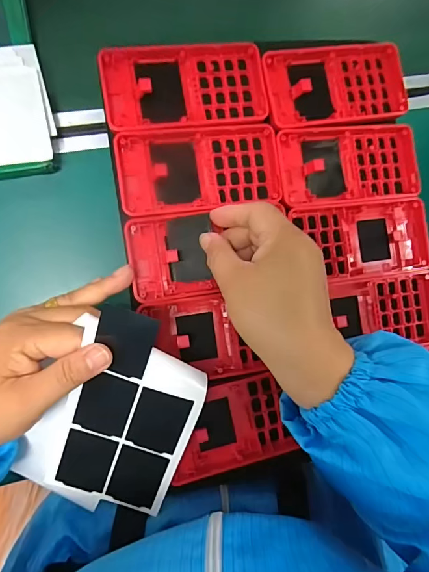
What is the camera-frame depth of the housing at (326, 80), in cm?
30.9
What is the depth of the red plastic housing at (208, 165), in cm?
28.5
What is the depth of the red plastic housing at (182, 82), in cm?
28.5
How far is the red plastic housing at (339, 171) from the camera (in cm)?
30.6
